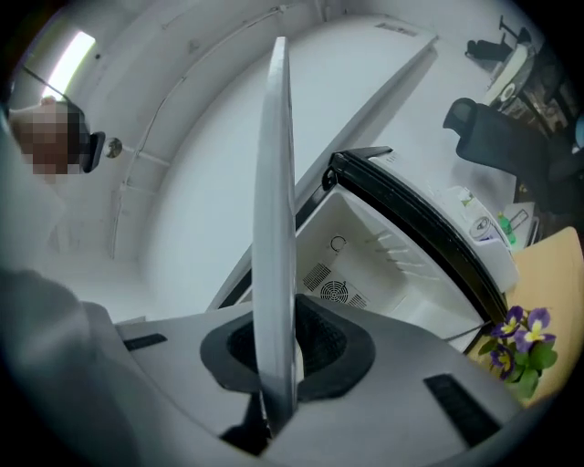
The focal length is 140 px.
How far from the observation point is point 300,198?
31.83 inches

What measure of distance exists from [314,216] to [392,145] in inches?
33.52

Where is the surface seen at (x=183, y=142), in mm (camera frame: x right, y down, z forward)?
(-1307, -1053, 1235)

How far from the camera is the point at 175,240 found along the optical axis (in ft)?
3.51

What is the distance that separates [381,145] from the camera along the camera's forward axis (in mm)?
666

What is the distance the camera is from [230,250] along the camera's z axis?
842 millimetres

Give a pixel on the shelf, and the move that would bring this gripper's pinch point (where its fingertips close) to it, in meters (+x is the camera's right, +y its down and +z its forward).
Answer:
(276,210), offset (-0.001, -0.063, -0.038)

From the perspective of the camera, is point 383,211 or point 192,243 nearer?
point 383,211

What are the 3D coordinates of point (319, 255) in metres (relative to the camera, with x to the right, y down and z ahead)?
(0.084, 0.079, 0.418)

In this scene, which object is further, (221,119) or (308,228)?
(221,119)

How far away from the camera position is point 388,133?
0.65 meters

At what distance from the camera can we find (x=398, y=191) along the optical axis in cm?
15.1

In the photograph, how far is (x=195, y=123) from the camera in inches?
47.25

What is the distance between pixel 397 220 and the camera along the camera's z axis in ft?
0.59

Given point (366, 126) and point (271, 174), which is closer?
point (271, 174)

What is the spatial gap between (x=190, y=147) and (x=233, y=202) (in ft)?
3.46

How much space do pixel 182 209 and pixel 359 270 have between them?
142.7 cm

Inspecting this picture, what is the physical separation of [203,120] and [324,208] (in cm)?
183.2
